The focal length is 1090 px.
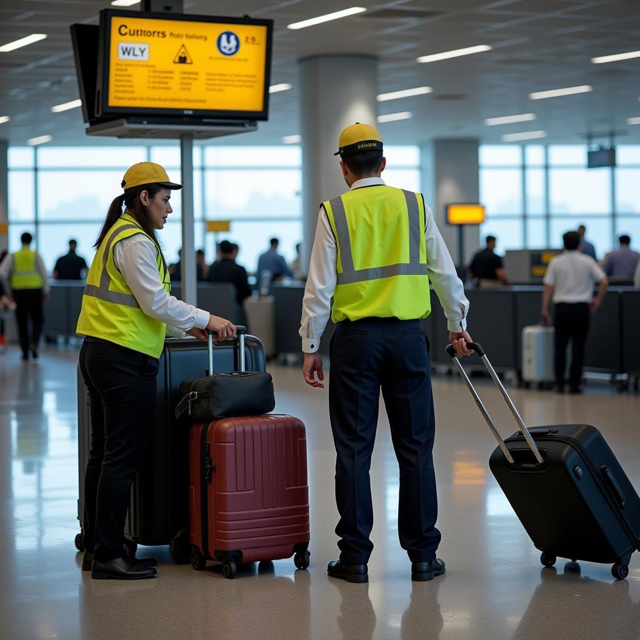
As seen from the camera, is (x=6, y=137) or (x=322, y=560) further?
(x=6, y=137)

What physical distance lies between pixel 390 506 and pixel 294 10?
7519 millimetres

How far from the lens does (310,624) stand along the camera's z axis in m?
3.67

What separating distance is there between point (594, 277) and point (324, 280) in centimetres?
681

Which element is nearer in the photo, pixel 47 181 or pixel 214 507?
pixel 214 507

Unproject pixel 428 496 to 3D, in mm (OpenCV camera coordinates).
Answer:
(417, 680, 4199)

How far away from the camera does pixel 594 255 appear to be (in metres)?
17.4

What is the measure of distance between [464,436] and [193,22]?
3.49 meters

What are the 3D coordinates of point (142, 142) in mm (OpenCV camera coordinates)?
(-4017, -4031, 24734)

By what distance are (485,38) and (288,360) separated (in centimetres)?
495

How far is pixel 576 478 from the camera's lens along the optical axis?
397cm

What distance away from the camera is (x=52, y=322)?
1939 centimetres

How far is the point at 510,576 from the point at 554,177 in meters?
25.0

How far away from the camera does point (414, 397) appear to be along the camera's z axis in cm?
419

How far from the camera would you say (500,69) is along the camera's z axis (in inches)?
624

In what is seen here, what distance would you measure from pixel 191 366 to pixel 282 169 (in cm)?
2242

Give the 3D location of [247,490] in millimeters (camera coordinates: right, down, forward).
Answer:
(-283, 663, 4234)

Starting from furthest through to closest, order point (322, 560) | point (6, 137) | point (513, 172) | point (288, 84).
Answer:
1. point (513, 172)
2. point (6, 137)
3. point (288, 84)
4. point (322, 560)

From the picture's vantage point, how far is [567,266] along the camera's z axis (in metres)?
10.5

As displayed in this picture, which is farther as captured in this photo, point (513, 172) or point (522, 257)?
point (513, 172)

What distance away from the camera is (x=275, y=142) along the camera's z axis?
82.2ft

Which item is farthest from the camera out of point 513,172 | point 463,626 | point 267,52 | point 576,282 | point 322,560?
point 513,172

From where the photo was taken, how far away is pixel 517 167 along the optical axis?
2800 centimetres
